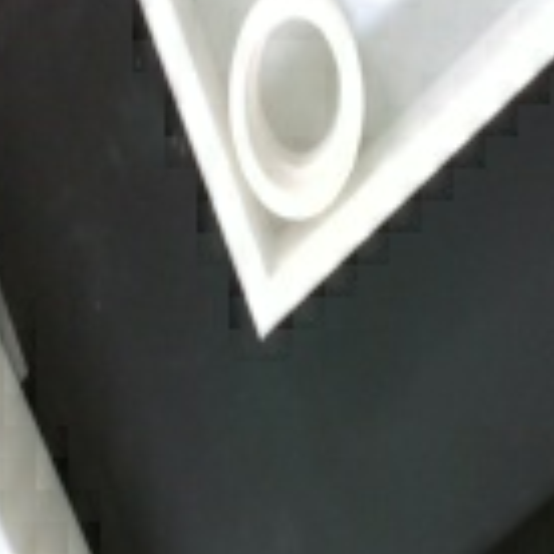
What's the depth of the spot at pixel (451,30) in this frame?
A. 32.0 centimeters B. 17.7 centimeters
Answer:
B.
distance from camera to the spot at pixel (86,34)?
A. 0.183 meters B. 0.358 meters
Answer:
A.
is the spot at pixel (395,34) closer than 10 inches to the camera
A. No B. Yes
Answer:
B.
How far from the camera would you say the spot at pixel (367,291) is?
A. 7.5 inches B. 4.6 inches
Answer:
A.
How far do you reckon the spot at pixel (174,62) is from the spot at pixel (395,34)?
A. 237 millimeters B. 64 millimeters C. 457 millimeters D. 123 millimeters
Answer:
B.
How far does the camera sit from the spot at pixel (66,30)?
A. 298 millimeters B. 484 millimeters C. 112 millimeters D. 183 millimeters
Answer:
D.
